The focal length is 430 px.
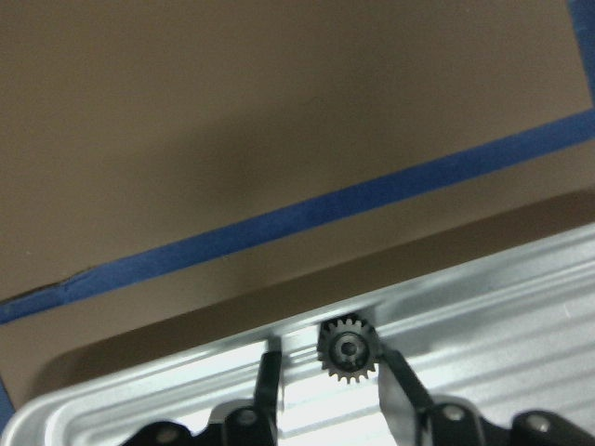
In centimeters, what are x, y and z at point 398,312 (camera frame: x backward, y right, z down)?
(-15.5, 3.5, 3.2)

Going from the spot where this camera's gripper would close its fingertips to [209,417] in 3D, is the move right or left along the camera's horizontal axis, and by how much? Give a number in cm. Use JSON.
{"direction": "left", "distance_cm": 4.5}

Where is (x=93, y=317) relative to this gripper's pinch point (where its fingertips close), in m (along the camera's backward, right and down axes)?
(-0.003, -0.090, -0.022)

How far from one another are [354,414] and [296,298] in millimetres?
48

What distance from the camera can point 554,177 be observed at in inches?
5.88

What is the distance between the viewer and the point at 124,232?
159mm

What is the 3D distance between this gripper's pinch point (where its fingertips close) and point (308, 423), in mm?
19

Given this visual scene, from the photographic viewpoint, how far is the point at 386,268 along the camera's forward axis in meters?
0.156

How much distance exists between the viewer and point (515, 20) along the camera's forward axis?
5.72 inches

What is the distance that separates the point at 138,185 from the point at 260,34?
6.9 centimetres

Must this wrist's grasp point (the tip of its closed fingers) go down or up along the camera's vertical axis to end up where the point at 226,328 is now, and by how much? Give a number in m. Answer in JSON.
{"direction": "up", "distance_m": 0.018}

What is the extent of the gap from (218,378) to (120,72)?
11.7 cm

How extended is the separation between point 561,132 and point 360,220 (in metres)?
0.075

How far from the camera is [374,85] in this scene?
5.90 inches

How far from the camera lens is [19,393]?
0.550 feet

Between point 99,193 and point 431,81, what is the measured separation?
125mm

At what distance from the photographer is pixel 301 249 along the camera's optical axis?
156 millimetres

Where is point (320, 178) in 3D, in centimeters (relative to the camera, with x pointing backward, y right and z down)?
(-15.4, 0.7, -1.6)

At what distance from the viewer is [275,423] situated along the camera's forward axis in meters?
0.120

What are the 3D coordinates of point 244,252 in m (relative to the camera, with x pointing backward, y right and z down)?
(-0.158, -0.020, 0.011)

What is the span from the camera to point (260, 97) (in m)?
0.152

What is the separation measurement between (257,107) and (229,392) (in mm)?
105
